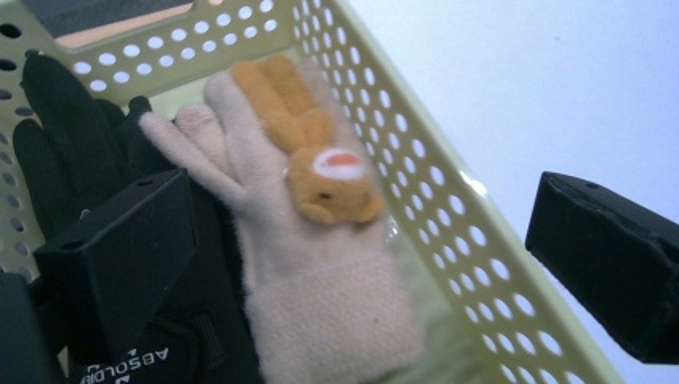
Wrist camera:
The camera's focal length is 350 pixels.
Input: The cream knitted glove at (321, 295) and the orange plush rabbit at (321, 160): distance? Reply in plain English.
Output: From the cream knitted glove at (321, 295) to the orange plush rabbit at (321, 160) it is 6.0cm.
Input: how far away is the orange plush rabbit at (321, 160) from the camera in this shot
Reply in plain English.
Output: The estimated depth of the orange plush rabbit at (321, 160) from the camera is 16.1cm.
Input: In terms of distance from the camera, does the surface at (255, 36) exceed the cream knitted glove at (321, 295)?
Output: Yes
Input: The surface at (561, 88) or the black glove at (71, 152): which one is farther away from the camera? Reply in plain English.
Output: As for the surface at (561, 88) and the black glove at (71, 152), the farther away is the surface at (561, 88).
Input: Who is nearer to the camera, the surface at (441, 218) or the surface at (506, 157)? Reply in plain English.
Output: Of the surface at (441, 218) and the surface at (506, 157), the shallower in depth is the surface at (441, 218).
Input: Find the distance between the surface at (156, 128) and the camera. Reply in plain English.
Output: The range from the camera to the surface at (156, 128) is 17.4cm.
